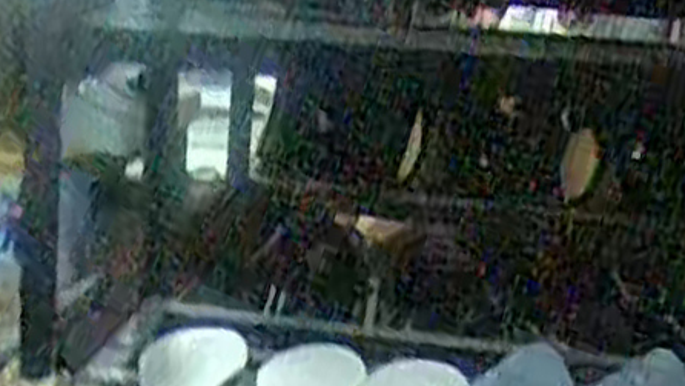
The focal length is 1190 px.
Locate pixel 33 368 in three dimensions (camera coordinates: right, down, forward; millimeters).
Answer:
(-200, 113, 761)

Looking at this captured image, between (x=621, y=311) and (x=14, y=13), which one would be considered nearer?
(x=14, y=13)

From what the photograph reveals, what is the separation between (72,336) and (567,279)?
0.467 m

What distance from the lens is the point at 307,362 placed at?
2.937ft

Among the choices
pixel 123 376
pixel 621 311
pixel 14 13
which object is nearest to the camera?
pixel 123 376

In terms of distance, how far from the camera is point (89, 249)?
97.9 centimetres

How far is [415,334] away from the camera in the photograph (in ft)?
3.389

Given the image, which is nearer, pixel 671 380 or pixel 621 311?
pixel 671 380

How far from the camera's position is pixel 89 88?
1086 millimetres

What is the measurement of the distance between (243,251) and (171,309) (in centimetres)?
13.5

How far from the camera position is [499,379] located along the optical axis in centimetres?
85.9

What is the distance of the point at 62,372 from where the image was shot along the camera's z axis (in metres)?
0.772

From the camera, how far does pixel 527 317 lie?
47.07 inches

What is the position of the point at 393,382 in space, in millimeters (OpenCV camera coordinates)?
(38, 139, 875)

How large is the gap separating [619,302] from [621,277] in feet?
0.142

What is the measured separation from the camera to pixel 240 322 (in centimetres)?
99.5

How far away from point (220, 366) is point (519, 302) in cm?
40.1

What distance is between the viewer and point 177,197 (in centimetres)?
110.6

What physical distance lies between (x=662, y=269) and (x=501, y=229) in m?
0.153

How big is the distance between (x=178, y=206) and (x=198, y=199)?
6.9 cm

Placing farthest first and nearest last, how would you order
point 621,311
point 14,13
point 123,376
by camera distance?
point 621,311
point 14,13
point 123,376

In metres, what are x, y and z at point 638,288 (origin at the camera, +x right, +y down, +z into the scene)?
(0.280, 0.090, 1.133)
